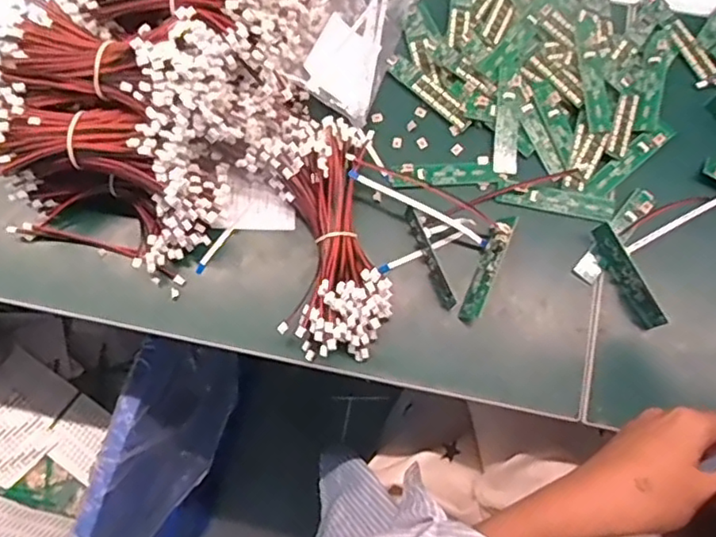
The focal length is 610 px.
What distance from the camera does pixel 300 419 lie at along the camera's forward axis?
989 millimetres

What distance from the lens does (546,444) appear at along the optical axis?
1.679ft

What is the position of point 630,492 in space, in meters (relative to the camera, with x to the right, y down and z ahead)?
(0.144, 0.119, 0.326)

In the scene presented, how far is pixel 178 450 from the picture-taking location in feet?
2.376

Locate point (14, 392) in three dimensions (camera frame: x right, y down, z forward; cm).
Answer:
(-40.8, 14.7, 70.9)

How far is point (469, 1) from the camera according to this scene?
512mm

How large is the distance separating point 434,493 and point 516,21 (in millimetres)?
409

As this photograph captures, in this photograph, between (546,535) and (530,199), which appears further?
(530,199)

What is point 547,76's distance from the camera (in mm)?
494

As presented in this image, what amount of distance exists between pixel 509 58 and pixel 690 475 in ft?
1.076

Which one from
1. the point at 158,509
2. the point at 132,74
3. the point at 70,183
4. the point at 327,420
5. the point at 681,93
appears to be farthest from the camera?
the point at 327,420

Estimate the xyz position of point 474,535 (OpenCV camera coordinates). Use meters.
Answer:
(0.065, 0.150, 0.341)

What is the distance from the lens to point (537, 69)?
1.628ft

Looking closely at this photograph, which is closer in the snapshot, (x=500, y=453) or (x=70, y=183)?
(x=70, y=183)

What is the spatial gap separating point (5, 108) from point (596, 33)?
1.441 ft

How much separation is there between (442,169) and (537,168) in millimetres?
74

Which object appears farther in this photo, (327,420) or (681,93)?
(327,420)

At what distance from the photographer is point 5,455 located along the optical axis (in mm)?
698

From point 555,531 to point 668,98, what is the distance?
35.0 cm

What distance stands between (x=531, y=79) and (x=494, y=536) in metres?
0.340

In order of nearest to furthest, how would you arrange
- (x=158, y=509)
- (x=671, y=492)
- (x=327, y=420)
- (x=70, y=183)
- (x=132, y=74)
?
(x=671, y=492) → (x=132, y=74) → (x=70, y=183) → (x=158, y=509) → (x=327, y=420)

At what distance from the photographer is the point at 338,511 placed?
57.2cm

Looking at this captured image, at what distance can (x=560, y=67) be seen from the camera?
493 mm
